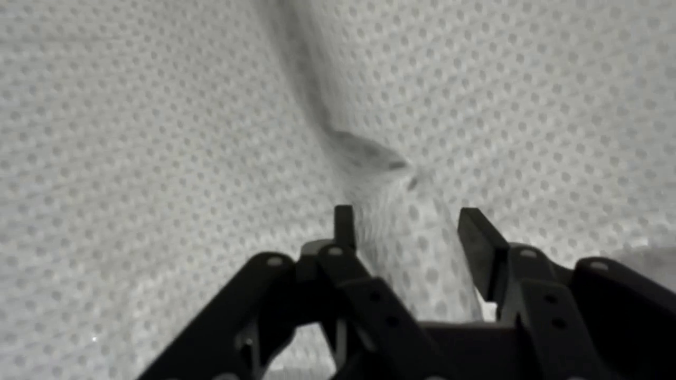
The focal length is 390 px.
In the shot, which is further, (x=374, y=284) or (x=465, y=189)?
(x=465, y=189)

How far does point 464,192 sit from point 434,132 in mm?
39

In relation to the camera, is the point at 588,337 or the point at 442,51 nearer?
the point at 588,337

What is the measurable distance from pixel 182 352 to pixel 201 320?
0.010m

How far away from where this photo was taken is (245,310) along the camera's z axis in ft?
0.310

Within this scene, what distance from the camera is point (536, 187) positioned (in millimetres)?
226

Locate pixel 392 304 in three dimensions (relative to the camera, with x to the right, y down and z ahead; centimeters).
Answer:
(1.3, 2.7, 9.2)

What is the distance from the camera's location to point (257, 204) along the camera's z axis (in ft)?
0.745

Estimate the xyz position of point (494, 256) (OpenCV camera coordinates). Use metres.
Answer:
(0.053, 0.022, 0.132)

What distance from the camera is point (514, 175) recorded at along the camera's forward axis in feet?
0.747

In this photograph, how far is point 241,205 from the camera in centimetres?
22.9

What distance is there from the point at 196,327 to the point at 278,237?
136 millimetres

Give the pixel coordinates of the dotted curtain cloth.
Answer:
(158, 132)

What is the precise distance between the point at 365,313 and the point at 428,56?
173 mm

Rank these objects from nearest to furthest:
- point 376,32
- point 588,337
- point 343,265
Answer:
1. point 588,337
2. point 343,265
3. point 376,32

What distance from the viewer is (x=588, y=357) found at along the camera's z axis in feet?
0.244

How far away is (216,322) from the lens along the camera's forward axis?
0.297ft

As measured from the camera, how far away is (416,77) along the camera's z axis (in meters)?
0.220
